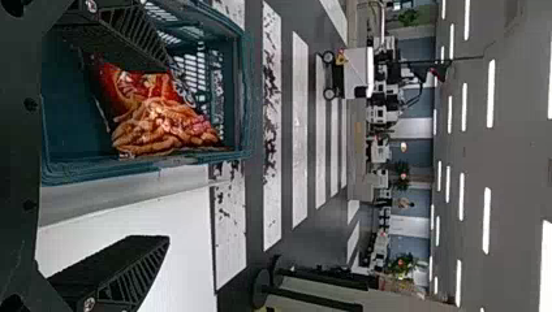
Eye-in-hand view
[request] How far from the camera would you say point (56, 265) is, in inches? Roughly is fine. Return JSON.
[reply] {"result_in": 14}
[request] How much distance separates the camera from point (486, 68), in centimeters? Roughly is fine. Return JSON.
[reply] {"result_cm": 559}
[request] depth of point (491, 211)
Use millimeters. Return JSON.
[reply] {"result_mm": 5107}
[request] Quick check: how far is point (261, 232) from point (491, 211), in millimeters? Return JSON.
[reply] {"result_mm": 4827}
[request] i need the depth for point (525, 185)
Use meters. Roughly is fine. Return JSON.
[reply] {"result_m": 3.80}
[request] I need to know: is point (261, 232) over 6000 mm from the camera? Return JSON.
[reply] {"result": false}
